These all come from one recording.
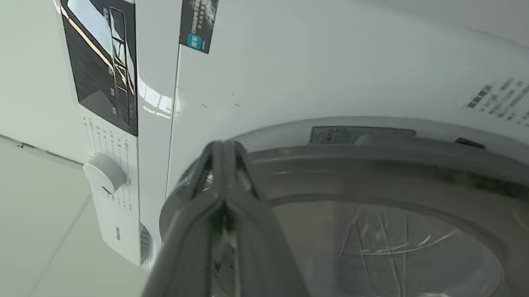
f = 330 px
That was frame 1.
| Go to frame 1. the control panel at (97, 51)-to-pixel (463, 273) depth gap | 16.4 centimeters |
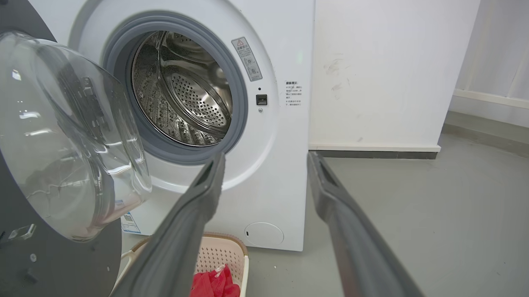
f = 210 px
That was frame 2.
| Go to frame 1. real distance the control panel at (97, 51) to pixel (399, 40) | 25.0 centimeters |
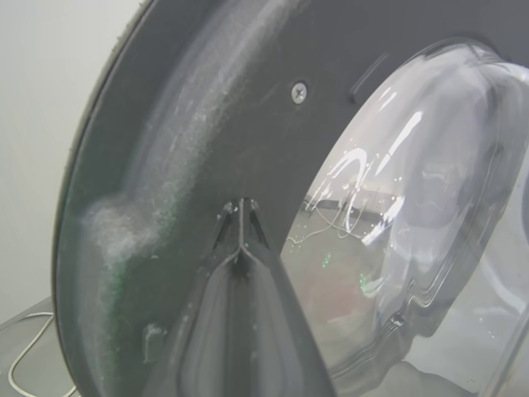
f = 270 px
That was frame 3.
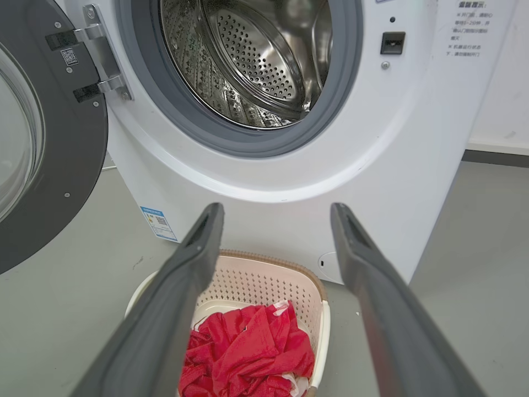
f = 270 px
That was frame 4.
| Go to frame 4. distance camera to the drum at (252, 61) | 72.2 centimeters |
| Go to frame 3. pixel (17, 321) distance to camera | 81.4 centimeters |
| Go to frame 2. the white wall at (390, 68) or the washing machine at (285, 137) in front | The washing machine |
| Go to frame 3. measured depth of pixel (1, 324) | 76.5 centimeters |
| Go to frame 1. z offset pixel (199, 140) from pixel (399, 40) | 10.2 centimeters |
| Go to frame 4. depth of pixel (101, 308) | 63.3 centimeters |
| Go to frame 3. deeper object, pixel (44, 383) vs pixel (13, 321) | Pixel (13, 321) |
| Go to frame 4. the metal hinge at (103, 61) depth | 41.9 centimeters |
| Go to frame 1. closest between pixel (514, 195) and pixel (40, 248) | Pixel (514, 195) |
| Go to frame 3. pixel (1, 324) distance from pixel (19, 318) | 5.2 centimeters |
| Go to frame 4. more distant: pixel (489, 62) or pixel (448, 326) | Pixel (448, 326) |
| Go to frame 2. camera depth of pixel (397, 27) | 81.0 centimeters |
